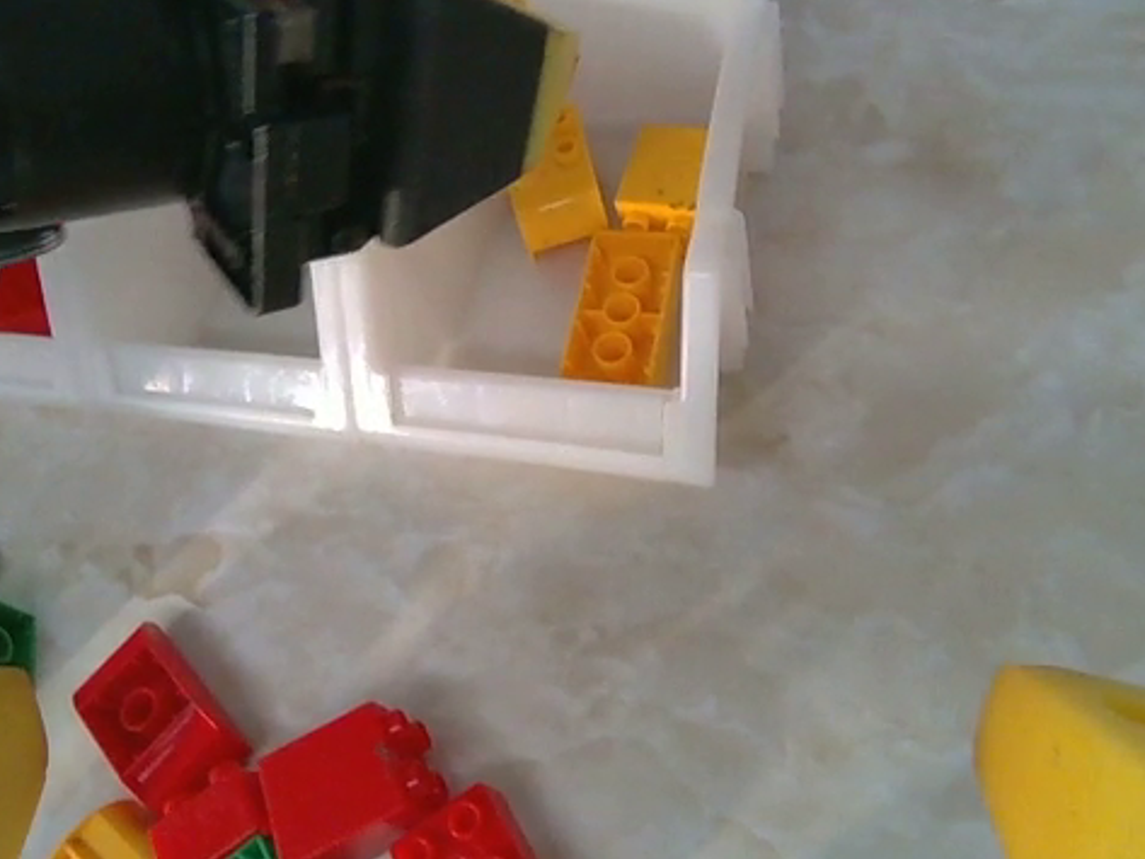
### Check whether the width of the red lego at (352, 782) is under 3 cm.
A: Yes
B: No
B: No

